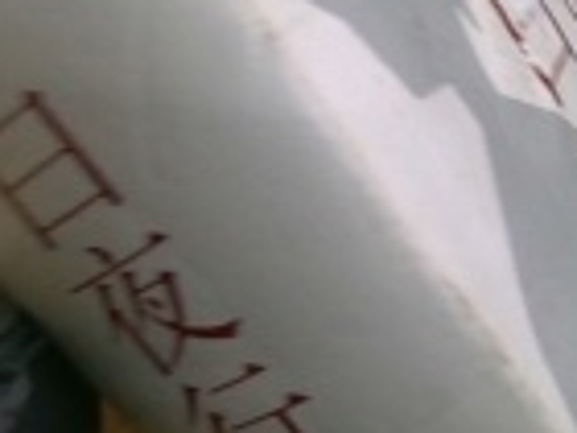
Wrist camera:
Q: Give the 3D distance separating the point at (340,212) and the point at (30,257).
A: 2.5 centimeters
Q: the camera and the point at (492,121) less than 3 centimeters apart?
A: no
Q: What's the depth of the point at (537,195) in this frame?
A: 7.9 centimeters
